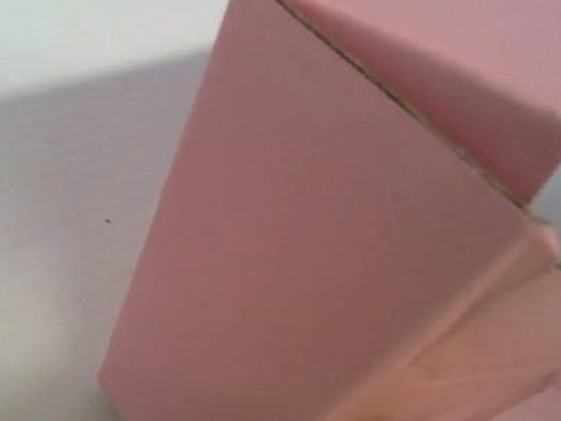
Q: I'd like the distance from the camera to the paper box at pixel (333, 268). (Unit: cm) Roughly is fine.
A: approx. 7 cm
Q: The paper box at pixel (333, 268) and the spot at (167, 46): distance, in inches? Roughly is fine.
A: approx. 7 in
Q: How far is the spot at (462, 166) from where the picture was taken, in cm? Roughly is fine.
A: approx. 5 cm
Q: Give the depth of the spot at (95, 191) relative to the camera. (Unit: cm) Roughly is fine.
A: approx. 17 cm
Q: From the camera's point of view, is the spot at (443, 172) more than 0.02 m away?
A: yes
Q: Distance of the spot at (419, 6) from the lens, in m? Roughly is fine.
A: approx. 0.07 m
